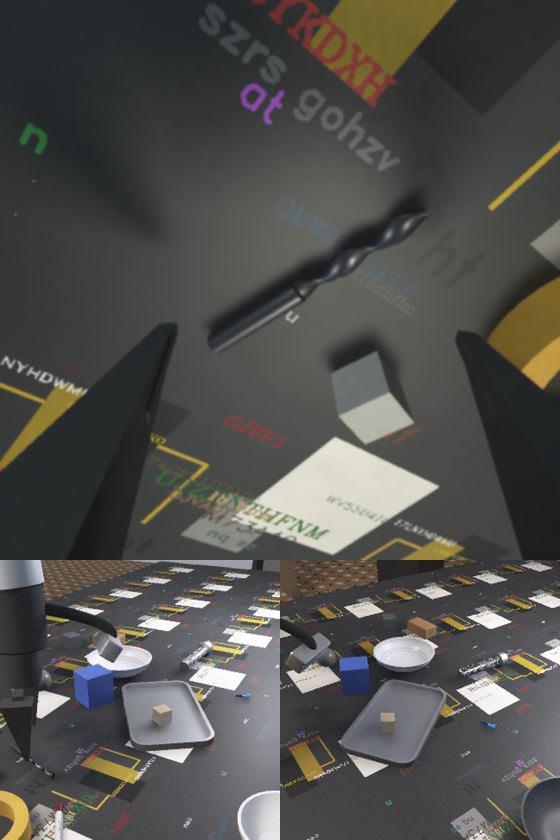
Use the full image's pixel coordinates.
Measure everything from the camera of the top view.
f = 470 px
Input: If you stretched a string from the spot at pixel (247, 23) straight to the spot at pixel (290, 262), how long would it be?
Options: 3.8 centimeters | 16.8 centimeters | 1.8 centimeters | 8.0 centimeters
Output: 8.0 centimeters
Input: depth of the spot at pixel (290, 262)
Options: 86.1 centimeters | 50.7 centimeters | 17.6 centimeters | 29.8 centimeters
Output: 17.6 centimeters
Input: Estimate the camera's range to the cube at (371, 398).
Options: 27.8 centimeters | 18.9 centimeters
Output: 18.9 centimeters
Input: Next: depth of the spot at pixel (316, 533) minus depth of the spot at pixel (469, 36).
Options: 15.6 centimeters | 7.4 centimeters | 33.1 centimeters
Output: 15.6 centimeters
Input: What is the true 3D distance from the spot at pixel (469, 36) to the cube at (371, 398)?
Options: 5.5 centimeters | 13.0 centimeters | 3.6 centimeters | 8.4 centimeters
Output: 13.0 centimeters
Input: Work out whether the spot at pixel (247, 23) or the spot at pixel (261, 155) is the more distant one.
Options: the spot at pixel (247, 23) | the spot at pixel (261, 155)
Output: the spot at pixel (261, 155)
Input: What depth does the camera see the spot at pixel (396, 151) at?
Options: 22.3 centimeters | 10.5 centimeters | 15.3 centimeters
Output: 15.3 centimeters
